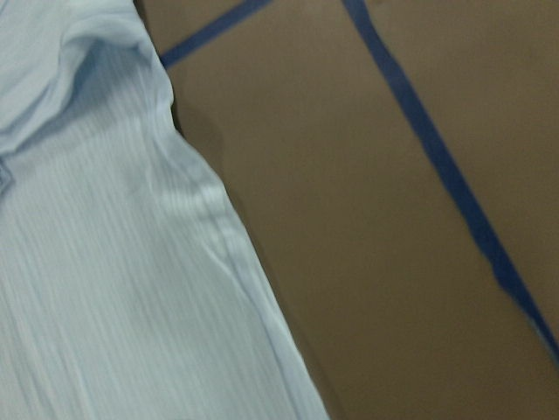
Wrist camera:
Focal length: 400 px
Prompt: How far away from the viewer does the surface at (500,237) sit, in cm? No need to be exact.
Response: 19 cm.

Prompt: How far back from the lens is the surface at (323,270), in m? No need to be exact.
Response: 0.21 m.

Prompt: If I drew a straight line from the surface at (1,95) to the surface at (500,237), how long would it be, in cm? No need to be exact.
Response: 31 cm.

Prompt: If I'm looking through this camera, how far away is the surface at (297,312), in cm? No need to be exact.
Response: 21 cm.

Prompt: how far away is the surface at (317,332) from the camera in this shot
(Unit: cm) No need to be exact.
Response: 21 cm.

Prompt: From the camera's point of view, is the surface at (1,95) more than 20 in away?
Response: No.

